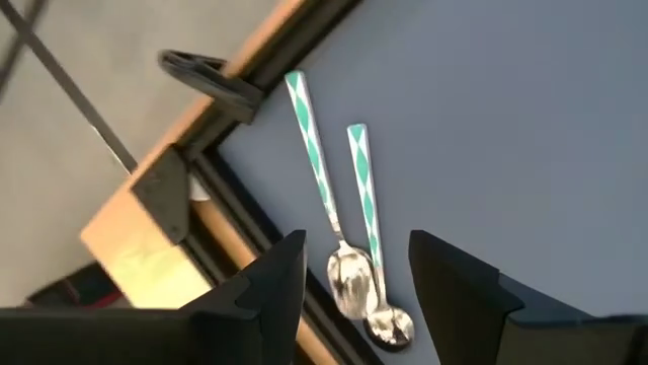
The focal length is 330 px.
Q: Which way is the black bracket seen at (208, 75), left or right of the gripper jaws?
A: Left.
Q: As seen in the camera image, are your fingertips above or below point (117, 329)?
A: Above.
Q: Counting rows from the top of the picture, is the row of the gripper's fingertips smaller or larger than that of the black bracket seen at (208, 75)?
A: Larger.
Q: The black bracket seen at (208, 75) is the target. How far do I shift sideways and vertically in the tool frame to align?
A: Left by 3.5in, up by 2.0in.
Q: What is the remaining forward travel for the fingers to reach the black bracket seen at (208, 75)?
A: 5.1in.
